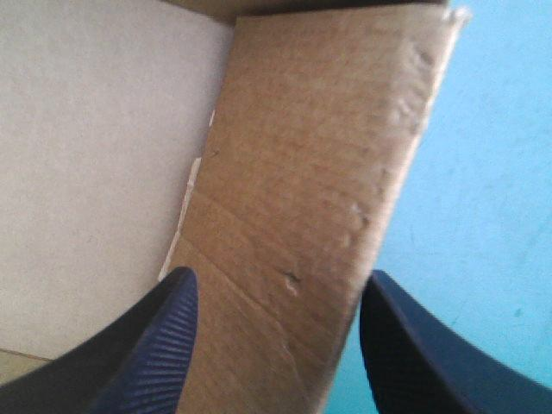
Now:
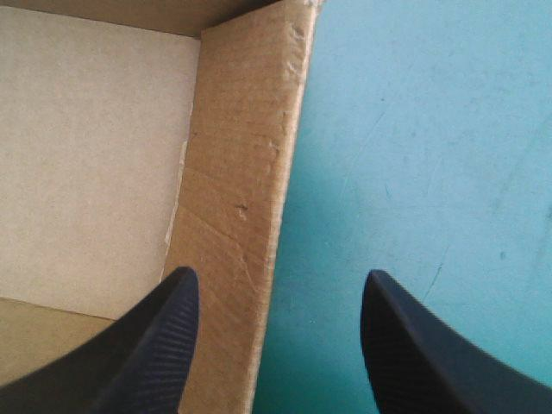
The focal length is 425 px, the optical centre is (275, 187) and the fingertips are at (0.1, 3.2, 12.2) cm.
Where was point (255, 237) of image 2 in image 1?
[313, 325]
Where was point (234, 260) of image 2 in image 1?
[271, 343]
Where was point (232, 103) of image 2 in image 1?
[287, 132]
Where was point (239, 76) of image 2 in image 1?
[303, 97]
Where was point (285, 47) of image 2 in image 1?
[399, 76]
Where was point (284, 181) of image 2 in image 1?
[369, 263]
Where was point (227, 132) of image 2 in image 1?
[274, 168]
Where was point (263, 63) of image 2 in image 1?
[352, 90]
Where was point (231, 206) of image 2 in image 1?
[272, 269]
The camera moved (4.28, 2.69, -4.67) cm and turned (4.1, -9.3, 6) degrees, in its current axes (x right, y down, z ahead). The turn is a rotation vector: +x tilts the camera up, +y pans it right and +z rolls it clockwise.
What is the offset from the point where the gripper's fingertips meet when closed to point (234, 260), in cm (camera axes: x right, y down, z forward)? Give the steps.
In image 1: (271, 343)
Lens distortion: small
Without the rotation = (271, 343) rotated by (-4.1, 9.3, -6) degrees = (360, 377)
Parallax in x = 360 - 234 = 126 px
Pixels from centre = 360 - 275 = 85 px
Depth = (focal length * move right - pixels from centre * move ahead) / parallax = (425 * 4.28 - 85 * (-4.67)) / 126 = (1819 - (-396.95)) / 126 = 2215.95 / 126 = 17.6 cm
Right of the camera = (x - centre x) * depth / focal length = (234 - 275) * 17.6 / 425 = -1.7 cm
Down from the camera = (y - centre y) * depth / focal length = (260 - 187) * 17.6 / 425 = 3.0 cm
Offset = (right, down, depth) - fingertips = (-1.7, 3.0, 17.6) - (0.1, 3.2, 12.2) = (-1.8, -0.2, 5.4) cm
Between the fingers? no
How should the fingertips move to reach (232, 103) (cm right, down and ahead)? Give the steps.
In image 1: (287, 132)
Lens distortion: small
Without the rotation = (287, 132) rotated by (-4.1, 9.3, -6) degrees = (352, 157)
Parallax in x = 352 - 232 = 120 px
Pixels from centre = 352 - 275 = 77 px
Depth = (focal length * move right - pixels from centre * move ahead) / parallax = (425 * 4.28 - 77 * (-4.67)) / 120 = (1819 - (-359.59)) / 120 = 2178.59 / 120 = 18.2 cm
Right of the camera = (x - centre x) * depth / focal length = (232 - 275) * 18.2 / 425 = -1.8 cm
Down from the camera = (y - centre y) * depth / focal length = (103 - 187) * 18.2 / 425 = -3.6 cm
Offset = (right, down, depth) - fingertips = (-1.8, -3.6, 18.2) - (0.1, 3.2, 12.2) = (-1.9, -6.8, 6.0) cm
Between the fingers? no
